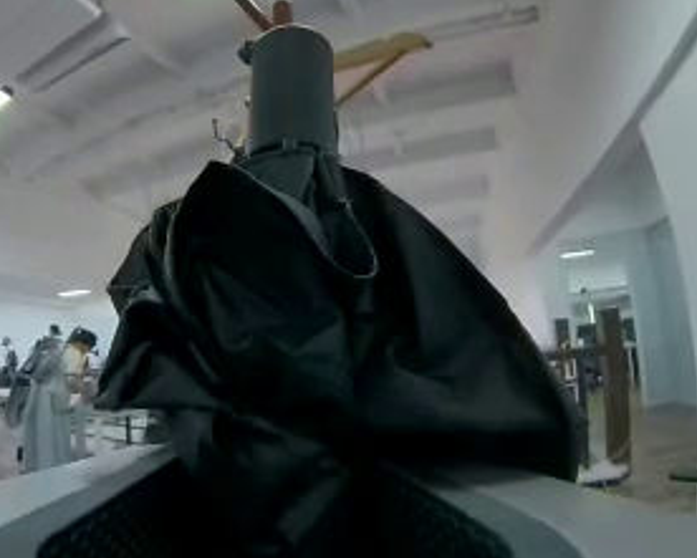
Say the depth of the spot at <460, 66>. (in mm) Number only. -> 3254
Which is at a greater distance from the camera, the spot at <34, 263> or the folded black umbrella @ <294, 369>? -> spot at <34, 263>
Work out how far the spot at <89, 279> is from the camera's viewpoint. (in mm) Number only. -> 3920
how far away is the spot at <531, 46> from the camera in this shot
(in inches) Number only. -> 111.3
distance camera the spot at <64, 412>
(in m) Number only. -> 2.695
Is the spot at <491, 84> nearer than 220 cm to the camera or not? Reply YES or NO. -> NO.
